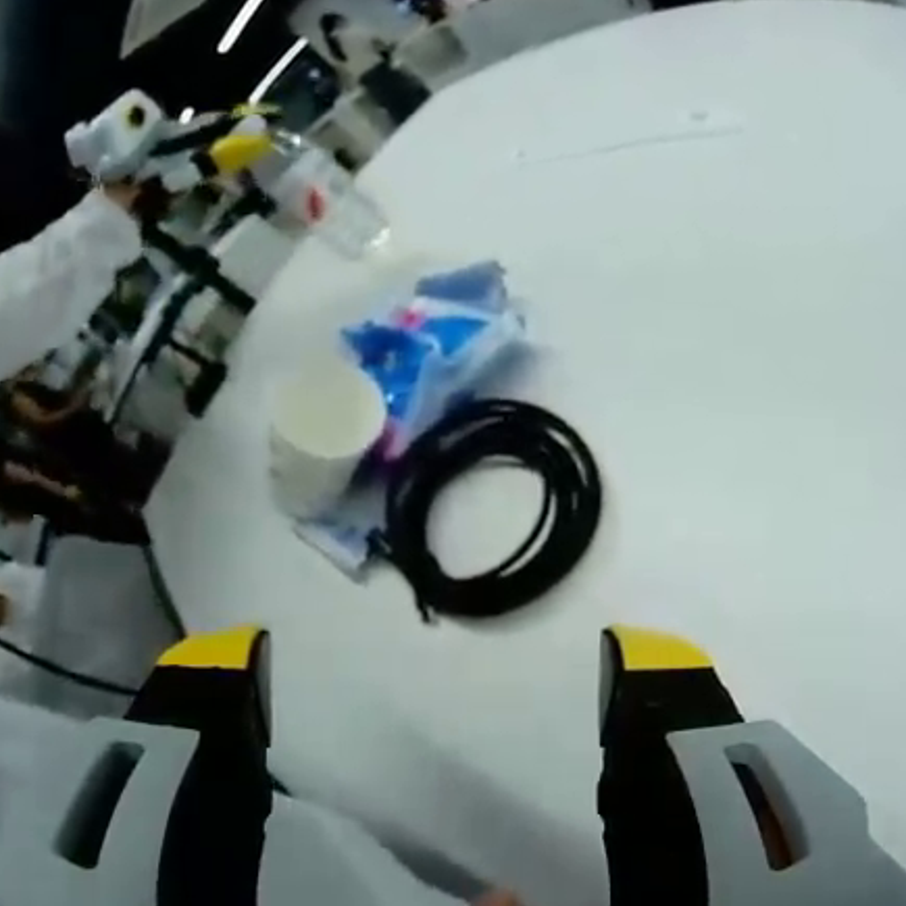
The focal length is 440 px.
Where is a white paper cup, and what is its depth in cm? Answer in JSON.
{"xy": [328, 411], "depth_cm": 22.7}
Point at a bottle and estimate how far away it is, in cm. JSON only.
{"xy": [313, 188], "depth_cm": 33.5}
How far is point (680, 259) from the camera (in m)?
0.212
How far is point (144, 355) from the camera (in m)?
0.593
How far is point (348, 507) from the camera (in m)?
0.277
